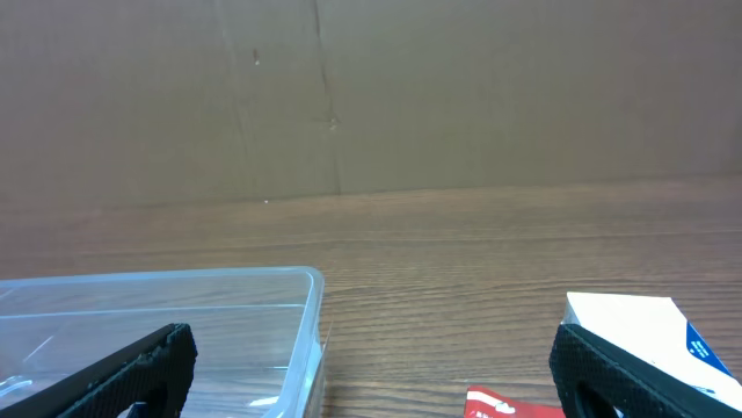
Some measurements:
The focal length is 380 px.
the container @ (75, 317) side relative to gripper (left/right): left
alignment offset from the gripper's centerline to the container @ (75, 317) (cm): 24 to the left / 14 down
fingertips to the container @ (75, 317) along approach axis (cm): 16
